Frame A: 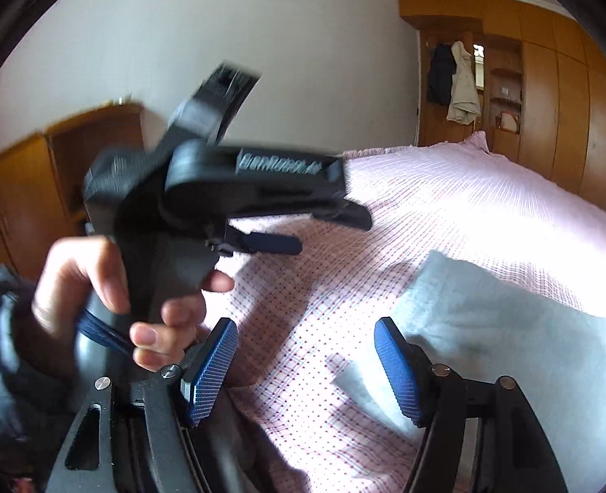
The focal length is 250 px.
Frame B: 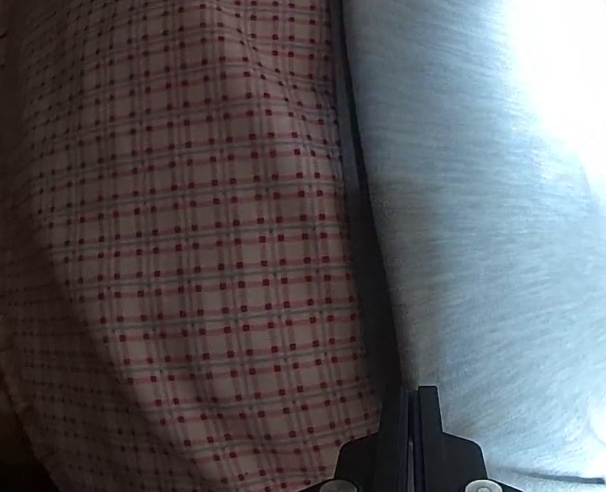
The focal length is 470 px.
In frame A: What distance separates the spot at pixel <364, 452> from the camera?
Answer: I'd say 9.9 centimeters.
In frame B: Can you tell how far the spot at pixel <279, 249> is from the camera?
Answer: The camera is 14.5 centimeters from the spot at pixel <279, 249>.
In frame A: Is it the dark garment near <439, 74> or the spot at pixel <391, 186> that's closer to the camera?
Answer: The spot at pixel <391, 186>, by the look of it.
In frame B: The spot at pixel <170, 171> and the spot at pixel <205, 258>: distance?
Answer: Roughly 2.9 centimeters in a straight line.
